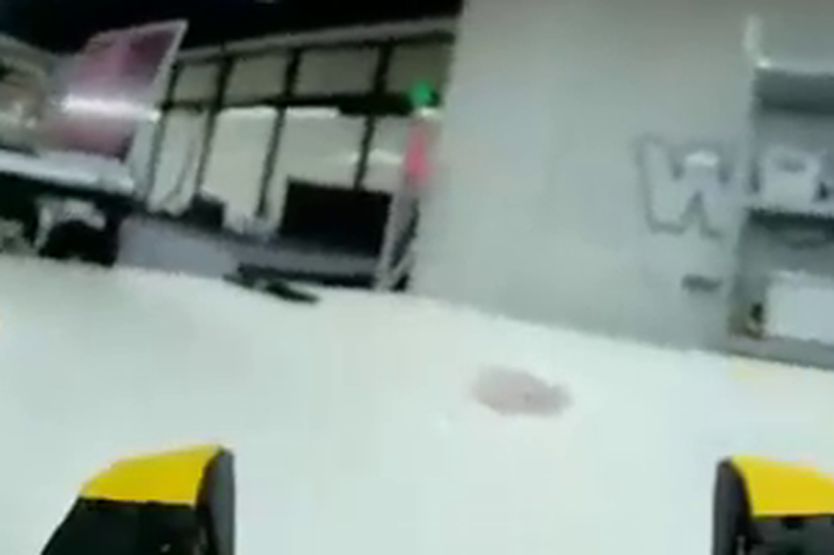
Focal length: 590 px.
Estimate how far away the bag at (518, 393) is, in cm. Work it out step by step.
Physical size: about 9.3 cm
Opposite edges: (470, 385), (571, 402)
Apparent size = sqrt((571 - 470)^2 + (402 - 385)^2) = 102 px
Depth = focal length * physical size / apparent size = 590 * 9.3 / 102 = 53.8 cm
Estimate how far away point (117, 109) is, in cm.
79.0
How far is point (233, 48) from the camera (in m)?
5.101
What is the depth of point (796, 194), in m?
2.172
